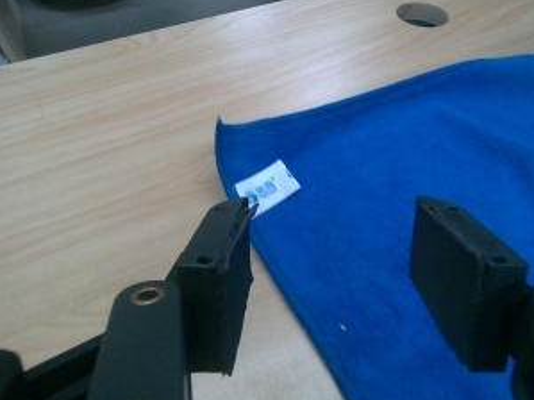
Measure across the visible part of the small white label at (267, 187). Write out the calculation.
Physical size ≈ 2.1 cm
Opposite edges: (258, 173), (278, 203)
Size in the image = sqrt((278 - 258)^2 + (203 - 173)^2) = 36 px
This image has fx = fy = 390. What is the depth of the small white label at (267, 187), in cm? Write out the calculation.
Distance from the camera = focal length * physical size / size in the image = 390 * 2.1 / 36 = 22.8 cm
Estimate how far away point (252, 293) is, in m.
0.188
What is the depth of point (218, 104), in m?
0.277
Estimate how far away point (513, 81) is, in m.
0.295
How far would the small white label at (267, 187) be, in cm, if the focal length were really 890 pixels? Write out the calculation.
Distance from the camera = focal length * physical size / size in the image = 890 * 2.1 / 36 = 51.9 cm
